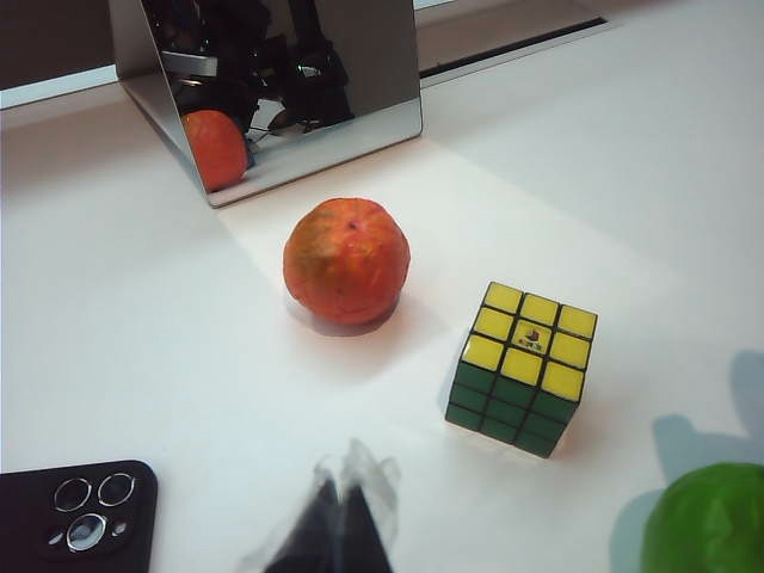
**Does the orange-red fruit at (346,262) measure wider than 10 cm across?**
No.

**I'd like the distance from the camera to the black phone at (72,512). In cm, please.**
~24.6 cm.

